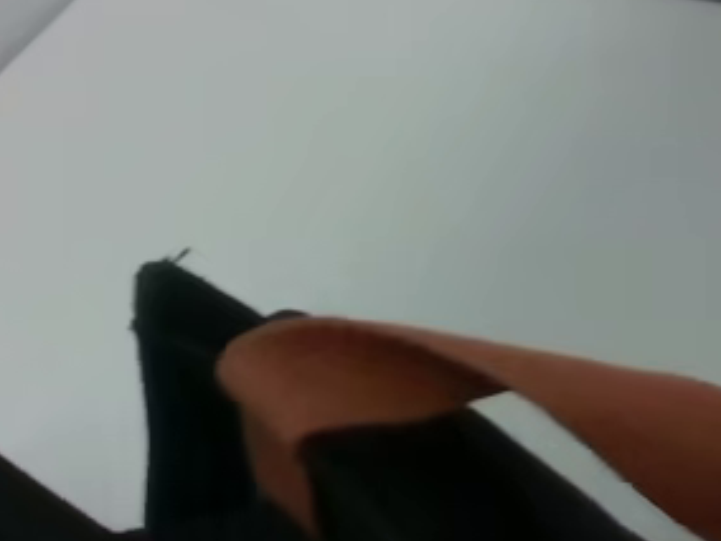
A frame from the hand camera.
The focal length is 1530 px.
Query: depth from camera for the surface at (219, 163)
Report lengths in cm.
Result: 67.1 cm from the camera.
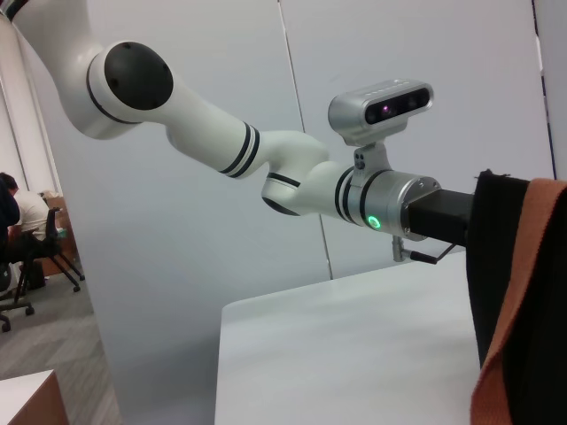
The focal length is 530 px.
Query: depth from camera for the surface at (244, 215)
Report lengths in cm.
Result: 87.9 cm from the camera.
